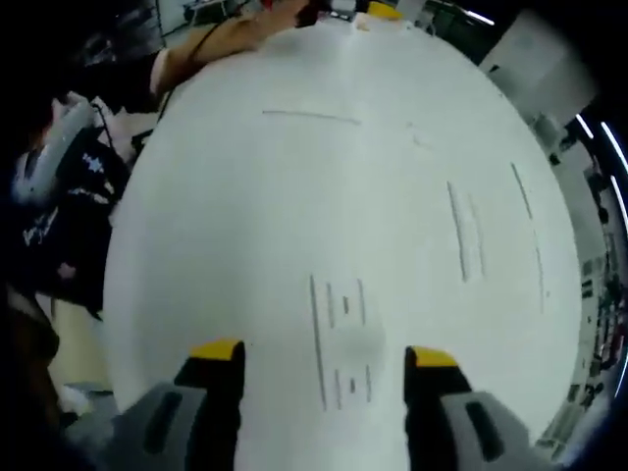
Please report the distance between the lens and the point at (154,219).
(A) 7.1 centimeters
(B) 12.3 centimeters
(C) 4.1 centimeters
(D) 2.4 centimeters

(B) 12.3 centimeters

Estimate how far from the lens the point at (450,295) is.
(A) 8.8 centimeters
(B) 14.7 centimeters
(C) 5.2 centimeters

(B) 14.7 centimeters

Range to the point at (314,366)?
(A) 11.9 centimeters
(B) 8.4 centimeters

(A) 11.9 centimeters

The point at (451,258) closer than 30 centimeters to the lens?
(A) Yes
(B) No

(A) Yes

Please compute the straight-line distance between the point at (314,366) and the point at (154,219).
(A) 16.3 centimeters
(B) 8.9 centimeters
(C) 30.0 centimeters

(A) 16.3 centimeters

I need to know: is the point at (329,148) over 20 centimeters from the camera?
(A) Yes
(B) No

(B) No

